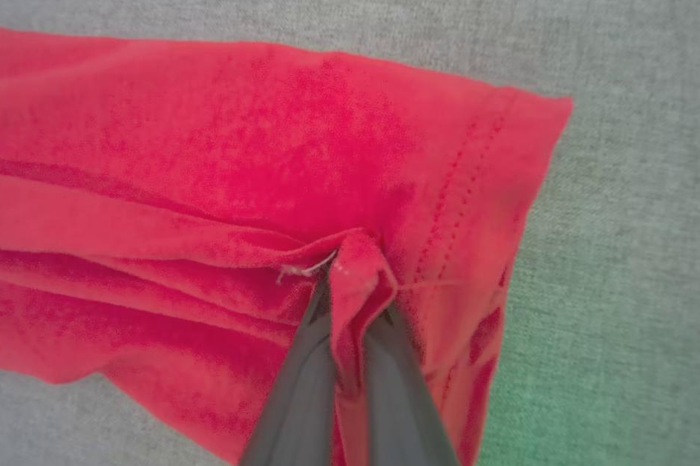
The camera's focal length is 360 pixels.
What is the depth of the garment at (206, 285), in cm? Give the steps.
Real size ≈ 11.8 cm
Opposite edges: (196, 442), (223, 43)
Size in pixels = √((223 − 196)² + (442 − 43)²) = 400 px
Depth = focal length × real size / size in pixels = 360 × 11.8 / 400 = 10.6 cm
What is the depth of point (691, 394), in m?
0.088
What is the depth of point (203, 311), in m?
0.103
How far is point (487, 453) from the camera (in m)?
0.095
